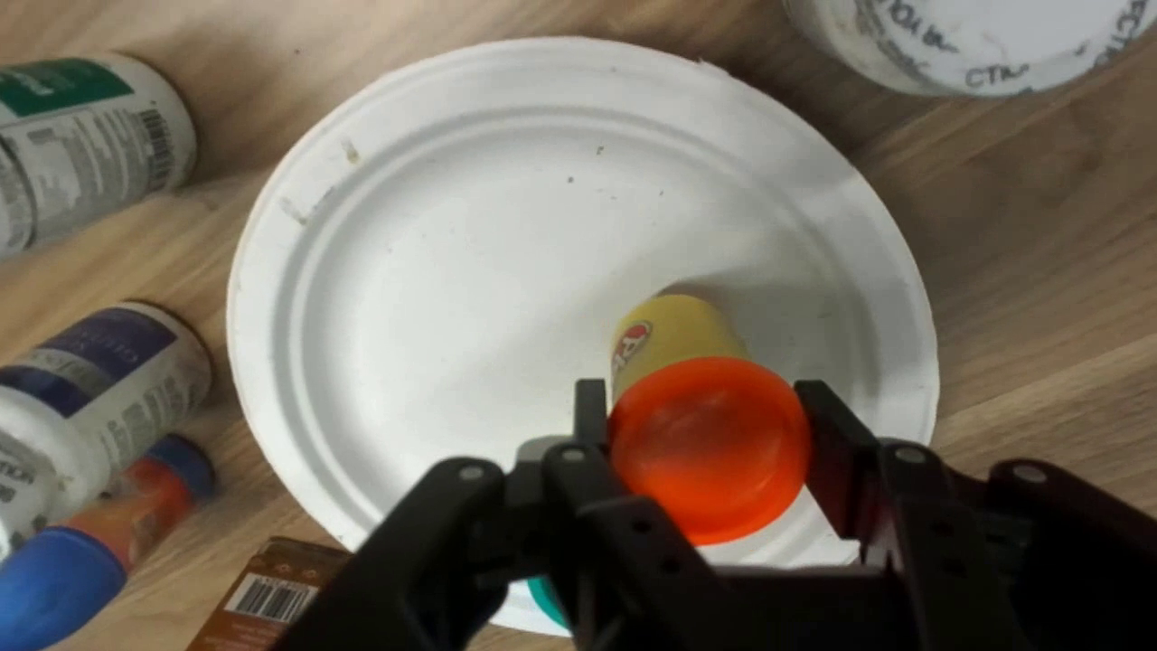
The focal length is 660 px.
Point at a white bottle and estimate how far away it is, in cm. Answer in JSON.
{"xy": [106, 385], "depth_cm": 20.2}
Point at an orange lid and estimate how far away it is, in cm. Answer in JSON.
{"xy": [709, 421], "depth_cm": 15.0}
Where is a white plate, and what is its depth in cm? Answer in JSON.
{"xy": [548, 174], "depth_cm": 18.8}
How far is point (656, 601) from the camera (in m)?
0.080
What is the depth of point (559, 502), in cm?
11.2
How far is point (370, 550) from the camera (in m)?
0.097
